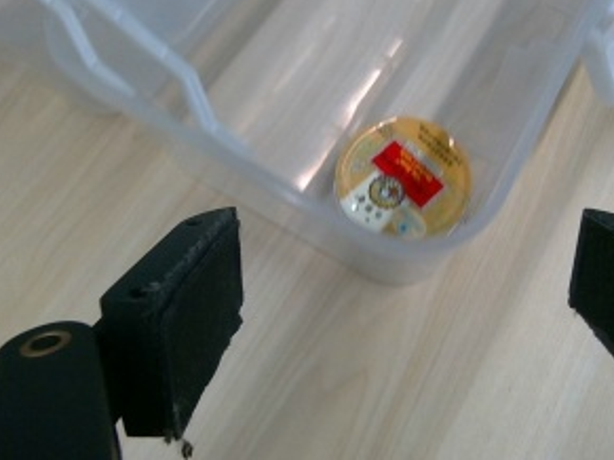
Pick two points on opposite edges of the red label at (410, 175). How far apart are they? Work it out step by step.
Actual span ≈ 3.7 cm
Opposite edges: (383, 150), (434, 198)
Span in the image = √((434 - 383)² + (198 - 150)²) = 70 px
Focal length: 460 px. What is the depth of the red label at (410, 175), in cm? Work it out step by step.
Distance from the camera = focal length · actual span / span in the image = 460 · 3.7 / 70 = 24.3 cm
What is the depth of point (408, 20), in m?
0.300
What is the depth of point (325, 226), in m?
0.251
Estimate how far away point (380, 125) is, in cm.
24.7
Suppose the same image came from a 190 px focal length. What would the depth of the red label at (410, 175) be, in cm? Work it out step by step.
Distance from the camera = focal length · actual span / span in the image = 190 · 3.7 / 70 = 10.0 cm
